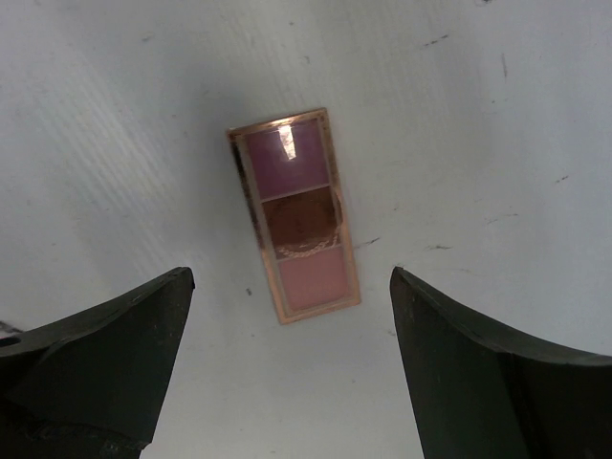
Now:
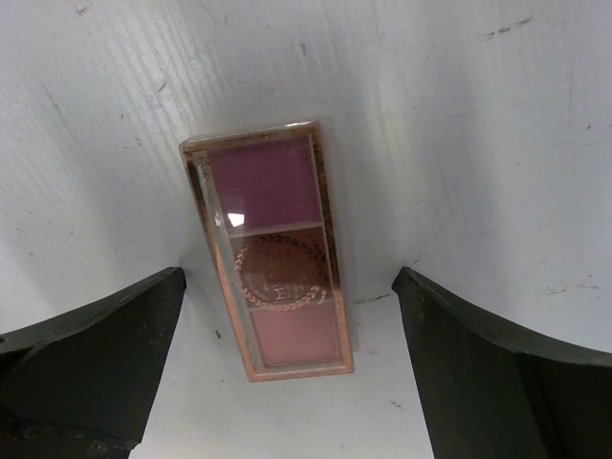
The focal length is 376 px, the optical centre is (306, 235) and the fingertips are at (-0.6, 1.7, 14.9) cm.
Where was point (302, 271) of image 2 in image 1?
[318, 222]
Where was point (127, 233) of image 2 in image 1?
[177, 210]
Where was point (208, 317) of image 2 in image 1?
[241, 277]
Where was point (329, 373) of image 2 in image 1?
[343, 306]
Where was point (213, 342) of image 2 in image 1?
[245, 300]
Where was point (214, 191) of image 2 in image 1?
[251, 165]
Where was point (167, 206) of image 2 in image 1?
[211, 184]
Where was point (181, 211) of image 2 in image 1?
[223, 187]
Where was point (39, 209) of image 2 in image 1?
[99, 199]
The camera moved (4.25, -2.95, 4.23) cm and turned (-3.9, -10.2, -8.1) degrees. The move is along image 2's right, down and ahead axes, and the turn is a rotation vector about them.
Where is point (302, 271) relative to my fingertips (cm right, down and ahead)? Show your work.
Match in image 1: (318, 222)
Lens distortion: small
Without the rotation = (318, 222) rotated by (3.9, 10.2, 8.1) degrees = (390, 202)
Disparity in x = 390 - 302 = 88 px
Pixels from centre = 390 - 306 = 84 px
Depth = (focal length · move right - pixels from centre · move ahead) / disparity = (376 · 4.25 - 84 · 4.23) / 88 = (1598 - 355.32) / 88 = 1242.68 / 88 = 14.1 cm
Right of the camera = (x - centre x) · depth / focal length = (302 - 306) · 14.1 / 376 = -0.1 cm
Down from the camera = (y - centre y) · depth / focal length = (271 - 235) · 14.1 / 376 = 1.3 cm
From the fingertips = (right, down, depth) - fingertips = (-0.1, 1.3, 14.1) - (-0.6, 1.7, 14.9) = (0.5, -0.4, -0.8) cm
Would the fingertips close on that exact spot? yes
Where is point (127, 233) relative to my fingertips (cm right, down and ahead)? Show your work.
Match in image 1: (177, 210)
Lens distortion: small
Without the rotation = (177, 210) rotated by (3.9, 10.2, 8.1) degrees = (254, 173)
Disparity in x = 254 - 127 = 127 px
Pixels from centre = 254 - 306 = -52 px
Depth = (focal length · move right - pixels from centre · move ahead) / disparity = (376 · 4.25 - (-52) · 4.23) / 127 = (1598 - (-219.96)) / 127 = 1817.96 / 127 = 14.3 cm
Right of the camera = (x - centre x) · depth / focal length = (127 - 306) · 14.3 / 376 = -6.8 cm
Down from the camera = (y - centre y) · depth / focal length = (233 - 235) · 14.3 / 376 = -0.1 cm
From the fingertips = (right, down, depth) - fingertips = (-6.8, -0.1, 14.3) - (-0.6, 1.7, 14.9) = (-6.2, -1.8, -0.6) cm
Would the fingertips close on that exact spot? no
